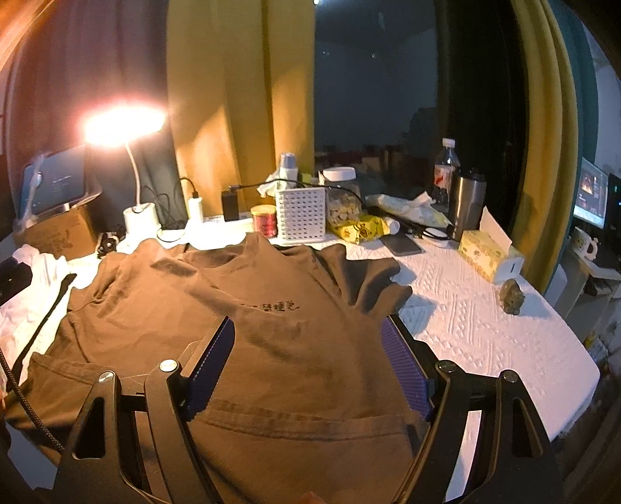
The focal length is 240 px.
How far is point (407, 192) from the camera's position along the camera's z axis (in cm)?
79.0

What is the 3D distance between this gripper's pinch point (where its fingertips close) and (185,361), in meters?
0.07

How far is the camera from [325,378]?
22.4 centimetres

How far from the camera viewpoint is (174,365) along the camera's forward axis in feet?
0.23

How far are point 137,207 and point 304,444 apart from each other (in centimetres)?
62.3

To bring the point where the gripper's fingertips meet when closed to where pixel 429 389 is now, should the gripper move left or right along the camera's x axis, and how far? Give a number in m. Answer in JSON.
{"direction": "right", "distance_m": 0.039}

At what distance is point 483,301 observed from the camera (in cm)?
29.9

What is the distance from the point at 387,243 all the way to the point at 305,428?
380mm

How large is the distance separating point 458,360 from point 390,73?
2.824 ft

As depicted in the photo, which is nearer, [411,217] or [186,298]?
[186,298]

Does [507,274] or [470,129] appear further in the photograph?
[470,129]

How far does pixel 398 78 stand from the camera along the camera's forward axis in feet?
2.09

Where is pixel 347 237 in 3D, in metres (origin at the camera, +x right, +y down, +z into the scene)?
(0.082, -0.032, 0.480)

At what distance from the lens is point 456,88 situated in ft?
2.12

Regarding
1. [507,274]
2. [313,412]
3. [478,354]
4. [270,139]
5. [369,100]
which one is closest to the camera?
[313,412]

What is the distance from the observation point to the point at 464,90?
24.99 inches

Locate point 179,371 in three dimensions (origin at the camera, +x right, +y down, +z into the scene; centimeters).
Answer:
(-4.5, 4.2, 6.8)

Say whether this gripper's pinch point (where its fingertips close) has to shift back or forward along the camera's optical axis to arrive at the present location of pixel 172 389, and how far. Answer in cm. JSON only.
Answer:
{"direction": "back", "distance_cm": 6.9}

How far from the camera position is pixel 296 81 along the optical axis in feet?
1.24

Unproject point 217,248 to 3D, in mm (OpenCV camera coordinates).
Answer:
(-170, -9, 432)

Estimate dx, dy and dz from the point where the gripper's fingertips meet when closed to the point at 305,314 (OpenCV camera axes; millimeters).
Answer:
(-3, 42, 170)

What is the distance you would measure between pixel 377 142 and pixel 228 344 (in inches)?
31.73

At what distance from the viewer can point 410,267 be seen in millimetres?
399

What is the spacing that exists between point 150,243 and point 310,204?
1.127ft

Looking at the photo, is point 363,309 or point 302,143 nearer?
point 363,309

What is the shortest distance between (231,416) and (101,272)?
38.2 centimetres

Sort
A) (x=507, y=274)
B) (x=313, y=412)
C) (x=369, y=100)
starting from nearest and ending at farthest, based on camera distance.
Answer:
(x=313, y=412) < (x=507, y=274) < (x=369, y=100)
